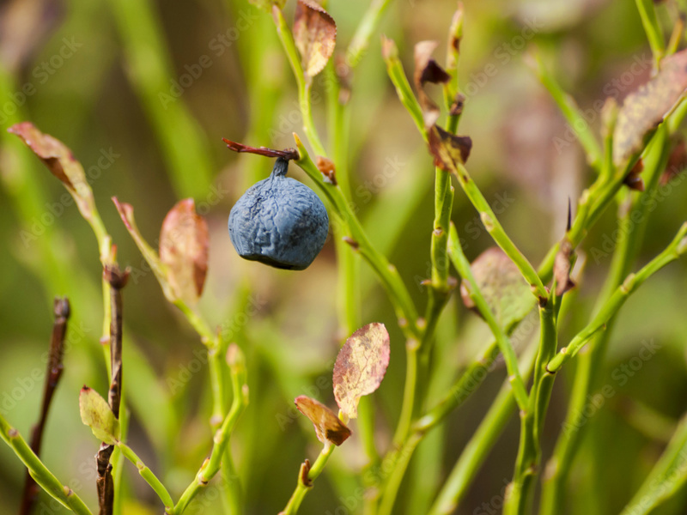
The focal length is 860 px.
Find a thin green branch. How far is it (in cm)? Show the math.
Pixel: (365, 247)
Edges: (296, 137), (420, 335)
Apparent span = sqrt((420 - 296)^2 + (335 - 137)^2) = 234 px
True span ≈ 2.0 cm
Distance = focal length * true span / apparent span = 860 * 2.0 / 234 = 7.4 cm
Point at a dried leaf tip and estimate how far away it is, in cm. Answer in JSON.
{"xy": [360, 366], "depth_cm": 6.4}
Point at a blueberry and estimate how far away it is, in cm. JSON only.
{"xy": [279, 222], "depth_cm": 6.5}
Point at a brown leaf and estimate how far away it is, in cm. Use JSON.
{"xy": [185, 250], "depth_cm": 7.7}
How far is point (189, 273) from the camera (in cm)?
7.7
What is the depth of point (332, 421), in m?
0.062
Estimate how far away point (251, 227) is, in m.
0.067
